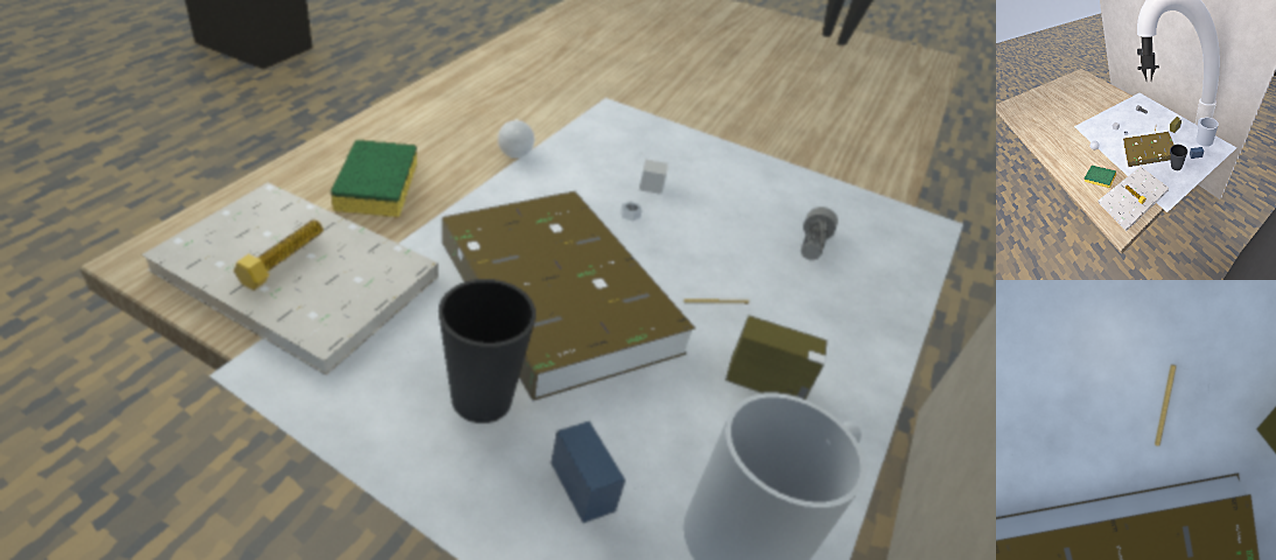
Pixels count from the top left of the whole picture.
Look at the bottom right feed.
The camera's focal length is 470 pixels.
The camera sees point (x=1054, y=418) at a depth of 33.9 centimeters.
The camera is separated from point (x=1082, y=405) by 33.7 centimeters.
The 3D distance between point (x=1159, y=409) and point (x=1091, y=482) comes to 7.6 centimeters.
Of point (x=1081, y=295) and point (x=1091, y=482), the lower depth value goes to point (x=1081, y=295).
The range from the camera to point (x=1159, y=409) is 34.2 centimeters.
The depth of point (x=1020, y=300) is 30.6 centimeters.
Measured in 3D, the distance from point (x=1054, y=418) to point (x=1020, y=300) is 8.7 centimeters.
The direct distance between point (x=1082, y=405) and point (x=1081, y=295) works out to 7.8 centimeters.
